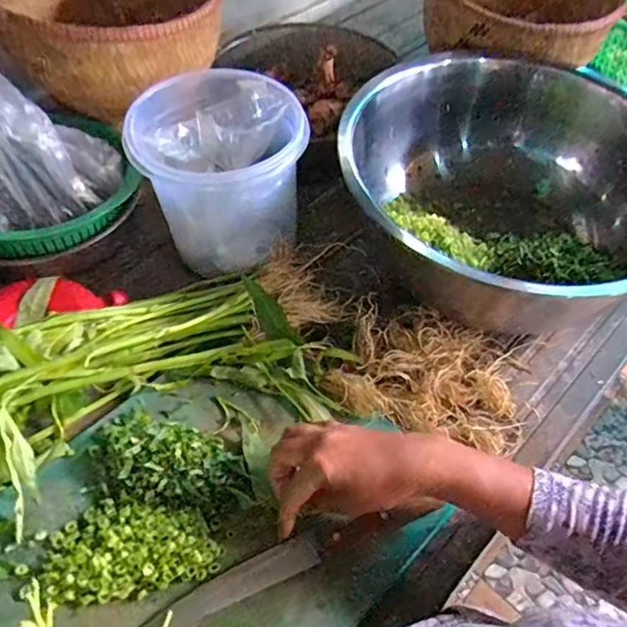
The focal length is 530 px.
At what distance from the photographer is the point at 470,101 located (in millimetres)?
626

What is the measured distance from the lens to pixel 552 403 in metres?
0.540

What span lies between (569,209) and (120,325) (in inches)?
21.44

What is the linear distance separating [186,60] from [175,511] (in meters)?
0.475

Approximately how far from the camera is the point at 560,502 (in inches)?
14.60

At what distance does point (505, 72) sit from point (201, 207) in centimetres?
37.6

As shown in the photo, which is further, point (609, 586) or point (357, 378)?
point (357, 378)

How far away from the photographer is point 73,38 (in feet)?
1.823

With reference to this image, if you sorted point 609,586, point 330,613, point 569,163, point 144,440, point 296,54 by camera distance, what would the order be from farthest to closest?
point 296,54 → point 569,163 → point 144,440 → point 330,613 → point 609,586

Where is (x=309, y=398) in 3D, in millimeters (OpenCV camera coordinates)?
(-3, 85, 520)

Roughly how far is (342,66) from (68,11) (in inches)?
14.15

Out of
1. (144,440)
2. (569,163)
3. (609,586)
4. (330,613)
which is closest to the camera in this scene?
(609,586)

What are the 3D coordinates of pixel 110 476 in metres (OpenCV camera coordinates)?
(-0.181, 0.147, 0.479)

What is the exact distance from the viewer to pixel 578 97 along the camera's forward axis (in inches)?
24.67

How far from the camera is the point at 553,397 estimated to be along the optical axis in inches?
21.45

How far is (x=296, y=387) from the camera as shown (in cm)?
52.8

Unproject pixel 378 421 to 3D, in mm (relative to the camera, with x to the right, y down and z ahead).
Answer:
(63, 105, 506)

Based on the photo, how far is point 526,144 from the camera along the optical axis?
0.665 meters

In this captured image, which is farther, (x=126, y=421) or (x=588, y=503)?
(x=126, y=421)

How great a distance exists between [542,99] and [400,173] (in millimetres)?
185

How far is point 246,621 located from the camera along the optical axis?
16.08 inches

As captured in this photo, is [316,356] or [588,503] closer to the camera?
[588,503]

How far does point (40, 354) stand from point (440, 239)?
40.6cm
